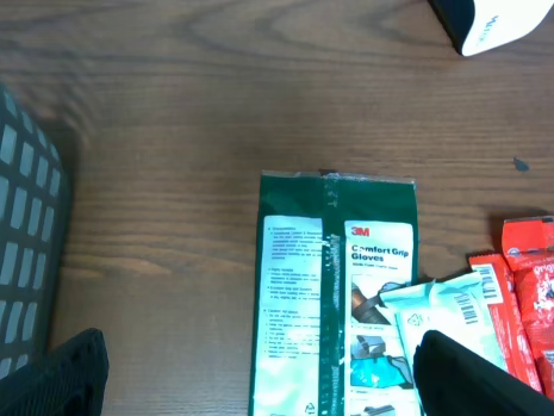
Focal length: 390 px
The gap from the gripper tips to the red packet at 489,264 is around 0.299 m.
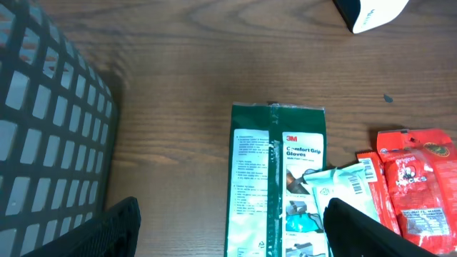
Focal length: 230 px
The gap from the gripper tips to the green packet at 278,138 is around 0.249 m.
